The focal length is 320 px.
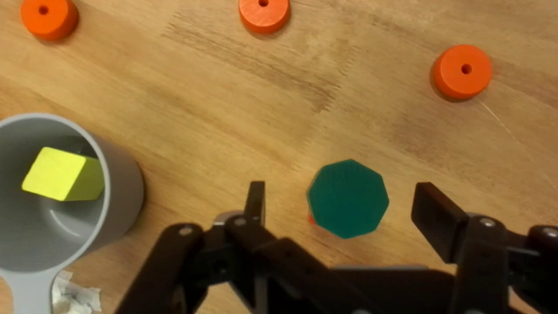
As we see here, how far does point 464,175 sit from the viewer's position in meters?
0.22

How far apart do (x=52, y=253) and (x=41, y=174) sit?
0.155ft

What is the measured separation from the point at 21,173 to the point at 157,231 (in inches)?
3.53

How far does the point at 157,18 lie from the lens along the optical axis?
23.8cm

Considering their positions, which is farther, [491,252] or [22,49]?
[22,49]

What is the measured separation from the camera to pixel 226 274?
117 millimetres

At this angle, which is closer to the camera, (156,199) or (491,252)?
(491,252)

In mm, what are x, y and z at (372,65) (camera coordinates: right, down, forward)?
(66, -67, 231)

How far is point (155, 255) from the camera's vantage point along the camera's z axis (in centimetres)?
9.8

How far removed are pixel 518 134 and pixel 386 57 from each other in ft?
0.35

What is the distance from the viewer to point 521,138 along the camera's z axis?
0.731 ft

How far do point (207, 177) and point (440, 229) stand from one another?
15.0 cm

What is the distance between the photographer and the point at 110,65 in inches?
9.28

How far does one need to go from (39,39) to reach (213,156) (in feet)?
0.52

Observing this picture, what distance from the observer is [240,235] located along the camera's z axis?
0.11 m

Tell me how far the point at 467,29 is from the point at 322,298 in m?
0.24

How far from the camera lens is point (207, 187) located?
225 mm

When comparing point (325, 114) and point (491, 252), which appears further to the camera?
point (325, 114)

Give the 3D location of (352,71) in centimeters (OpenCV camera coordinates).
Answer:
(5.2, -6.3, 23.1)

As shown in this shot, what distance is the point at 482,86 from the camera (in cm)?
21.6

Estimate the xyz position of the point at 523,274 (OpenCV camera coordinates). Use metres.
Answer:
(0.086, 0.041, 0.114)
